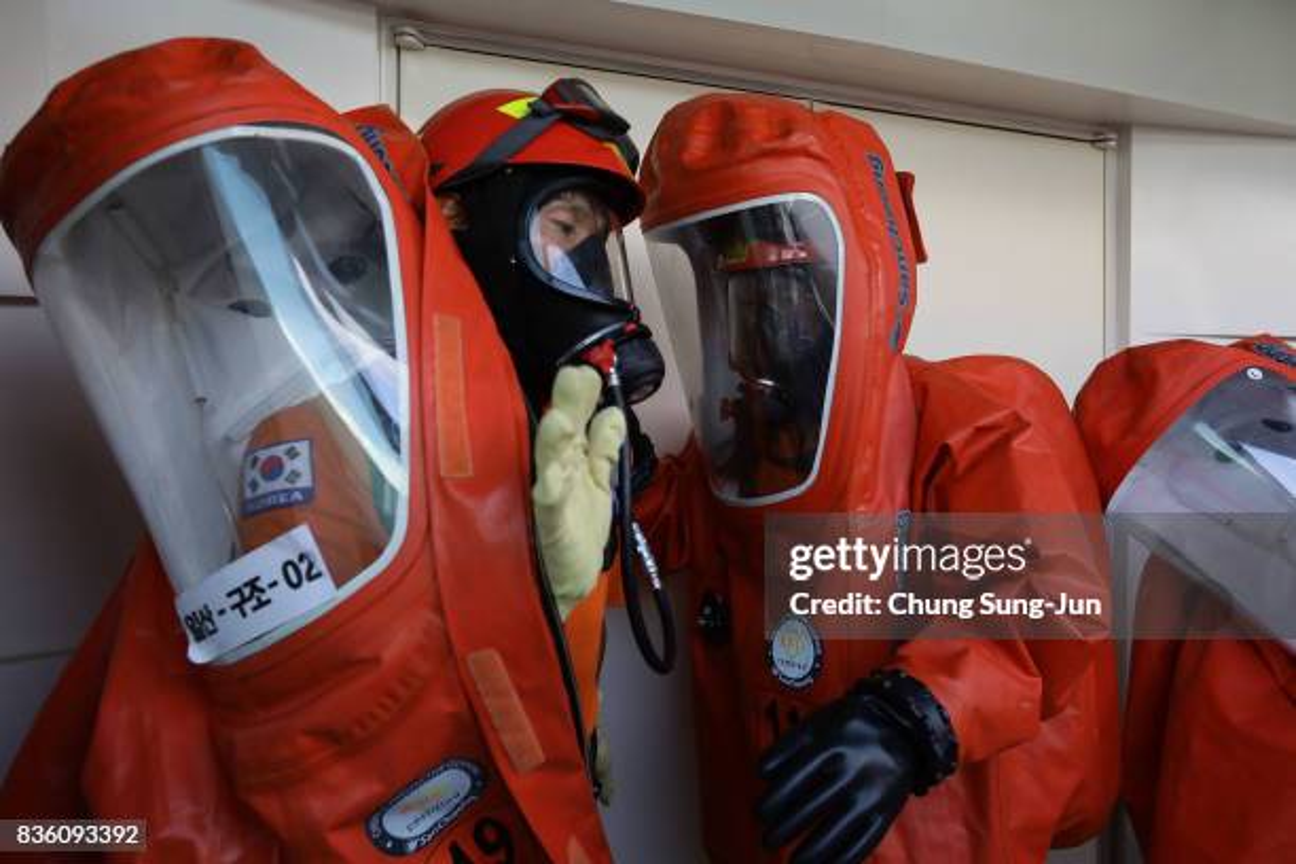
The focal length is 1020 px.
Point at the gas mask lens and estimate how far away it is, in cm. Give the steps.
Location: (242, 365)
Edge pixels: (204, 136), (284, 632)
Size in pixels = √((284 − 204)² + (632 − 136)²) = 502 px
Actual size ≈ 43.8 cm
Depth = focal length × actual size ÷ size in pixels = 1020 × 43.8 ÷ 502 = 89.0 cm
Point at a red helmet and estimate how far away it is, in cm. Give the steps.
Location: (532, 138)
Edge pixels: (420, 130), (634, 145)
Size in pixels = √((634 − 420)² + (145 − 130)²) = 215 px
Actual size ≈ 23.3 cm
Depth = focal length × actual size ÷ size in pixels = 1020 × 23.3 ÷ 215 = 110.5 cm
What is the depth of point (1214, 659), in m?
1.28
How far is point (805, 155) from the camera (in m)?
1.21
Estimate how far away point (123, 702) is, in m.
0.89
